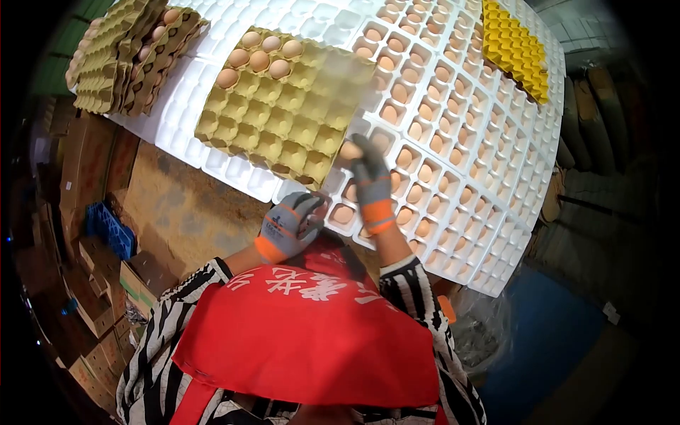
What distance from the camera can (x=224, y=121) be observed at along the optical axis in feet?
1.249

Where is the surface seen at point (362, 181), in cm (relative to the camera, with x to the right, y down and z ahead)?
(3.4, -3.9, 34.0)

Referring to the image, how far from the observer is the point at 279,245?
35.2 cm

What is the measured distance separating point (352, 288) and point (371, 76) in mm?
370

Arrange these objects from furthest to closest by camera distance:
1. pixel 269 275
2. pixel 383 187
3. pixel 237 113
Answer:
pixel 237 113 → pixel 383 187 → pixel 269 275

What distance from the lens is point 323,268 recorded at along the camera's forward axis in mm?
402

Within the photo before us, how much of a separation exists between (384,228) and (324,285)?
13.9cm

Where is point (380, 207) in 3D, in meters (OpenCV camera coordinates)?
(0.062, 0.003, 0.342)

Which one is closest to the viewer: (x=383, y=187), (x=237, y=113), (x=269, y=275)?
(x=269, y=275)

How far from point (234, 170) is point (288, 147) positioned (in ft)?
0.560

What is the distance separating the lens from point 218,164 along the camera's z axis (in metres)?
0.461

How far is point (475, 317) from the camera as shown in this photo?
1.510 metres

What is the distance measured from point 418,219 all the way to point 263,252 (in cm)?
32.7

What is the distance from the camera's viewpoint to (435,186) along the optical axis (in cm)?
45.4

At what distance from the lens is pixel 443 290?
1622 mm

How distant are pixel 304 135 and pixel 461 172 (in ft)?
1.170

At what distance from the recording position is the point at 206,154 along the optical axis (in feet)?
1.315

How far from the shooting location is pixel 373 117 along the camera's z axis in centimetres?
40.8

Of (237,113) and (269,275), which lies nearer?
(269,275)

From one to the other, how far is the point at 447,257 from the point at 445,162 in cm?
23.8

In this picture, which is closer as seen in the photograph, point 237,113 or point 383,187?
point 383,187

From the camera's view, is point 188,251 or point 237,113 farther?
point 188,251

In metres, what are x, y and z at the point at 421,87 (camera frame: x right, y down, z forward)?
(0.173, -0.257, 0.398)
